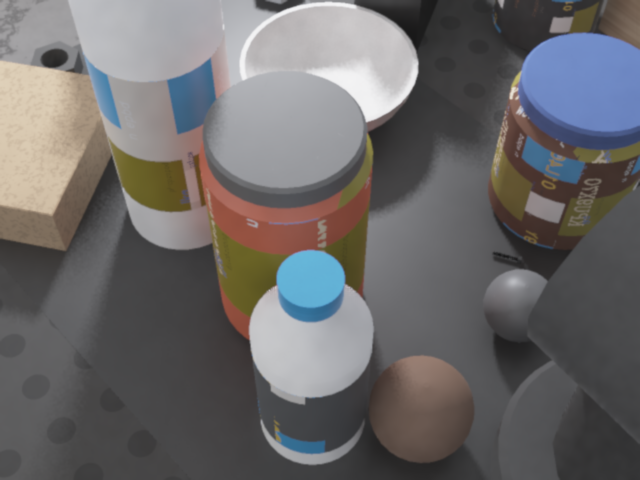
Question: Based on this photo, what's the distance between the jar seen at x=284, y=182 and the ball seen at x=421, y=409?
a) 7.6 cm
b) 13.8 cm
Answer: b) 13.8 cm

Question: Of the spot at pixel x=587, y=450 and the spot at pixel x=10, y=199, which has the smaller depth?
a) the spot at pixel x=10, y=199
b) the spot at pixel x=587, y=450
Answer: b) the spot at pixel x=587, y=450

Question: How far does the spot at pixel x=364, y=370 sit from the bowl seen at x=338, y=53?
a) 7.6 cm
b) 15.4 cm
c) 31.1 cm
Answer: c) 31.1 cm

Question: Estimate how far from the lens the spot at pixel x=302, y=349 is.
a) 41.0 cm
b) 62.2 cm
c) 94.5 cm
d) 27.0 cm
Answer: a) 41.0 cm

Question: Does the ball seen at x=421, y=409 or the bowl seen at x=338, y=53 sit farther from the camera?
a) the ball
b) the bowl
Answer: b) the bowl

Question: How far from the camera would you say the jar seen at x=284, y=182 is?
a) 20.4 cm
b) 41.6 cm
Answer: b) 41.6 cm

Question: Depth reading at the spot at pixel x=211, y=180?
a) 26.6 cm
b) 43.9 cm
Answer: b) 43.9 cm

Question: Give me the depth of the spot at pixel x=244, y=269.
a) 24.0 cm
b) 47.1 cm
Answer: b) 47.1 cm

